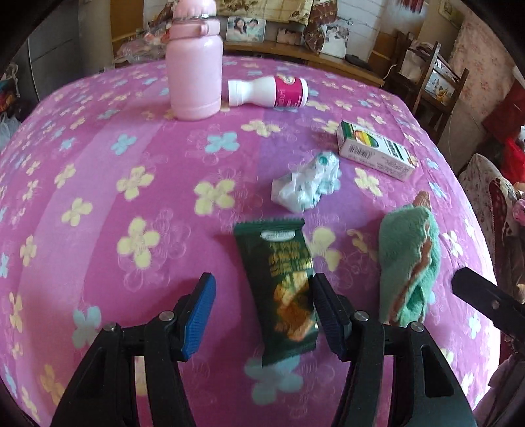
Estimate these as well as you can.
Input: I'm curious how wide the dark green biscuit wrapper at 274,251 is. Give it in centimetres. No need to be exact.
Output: About 3 cm, judging by the image.
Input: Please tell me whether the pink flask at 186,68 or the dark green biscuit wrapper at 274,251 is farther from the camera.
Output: The pink flask is further.
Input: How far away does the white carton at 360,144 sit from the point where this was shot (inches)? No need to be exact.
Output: Looks like 8 in.
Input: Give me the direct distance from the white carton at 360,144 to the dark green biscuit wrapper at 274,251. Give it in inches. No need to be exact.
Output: Best guess: 6 in.
